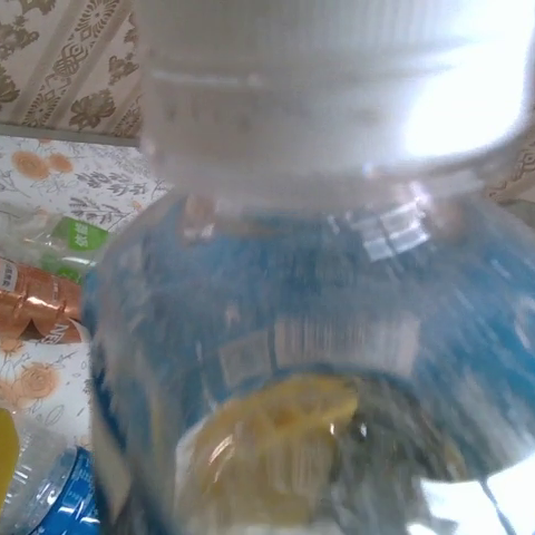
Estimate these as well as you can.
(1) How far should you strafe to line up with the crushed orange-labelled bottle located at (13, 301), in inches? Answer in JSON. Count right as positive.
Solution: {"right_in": -6.0}
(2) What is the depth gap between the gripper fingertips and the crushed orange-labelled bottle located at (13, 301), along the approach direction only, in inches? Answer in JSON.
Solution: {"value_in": 7.8}
